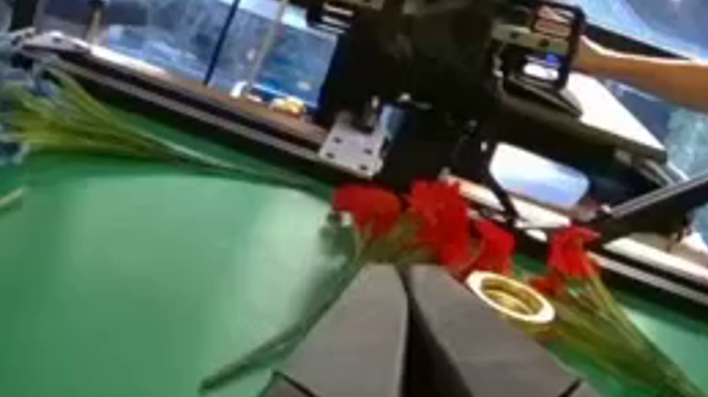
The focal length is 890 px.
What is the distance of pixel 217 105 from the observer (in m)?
0.849

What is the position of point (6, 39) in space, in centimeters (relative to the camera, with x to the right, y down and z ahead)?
(-32.3, -14.7, 80.1)

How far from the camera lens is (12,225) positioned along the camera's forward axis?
0.547m

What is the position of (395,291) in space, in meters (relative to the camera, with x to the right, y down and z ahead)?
(0.004, 0.009, 0.093)

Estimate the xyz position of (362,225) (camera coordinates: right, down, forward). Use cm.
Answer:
(0.5, 2.0, 67.7)

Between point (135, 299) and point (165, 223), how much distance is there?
0.118 meters

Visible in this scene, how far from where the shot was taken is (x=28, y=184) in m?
0.608

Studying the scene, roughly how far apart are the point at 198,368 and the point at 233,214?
0.725 ft

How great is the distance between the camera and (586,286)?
683mm

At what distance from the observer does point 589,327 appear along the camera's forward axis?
25.51 inches

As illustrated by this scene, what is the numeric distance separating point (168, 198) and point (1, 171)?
0.401ft

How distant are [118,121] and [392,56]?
26.9cm

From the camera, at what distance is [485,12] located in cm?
57.3

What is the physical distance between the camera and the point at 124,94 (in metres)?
0.801

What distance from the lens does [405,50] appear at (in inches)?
22.76

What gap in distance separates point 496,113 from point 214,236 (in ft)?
0.803

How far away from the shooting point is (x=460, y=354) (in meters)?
0.079

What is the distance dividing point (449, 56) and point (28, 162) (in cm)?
31.7
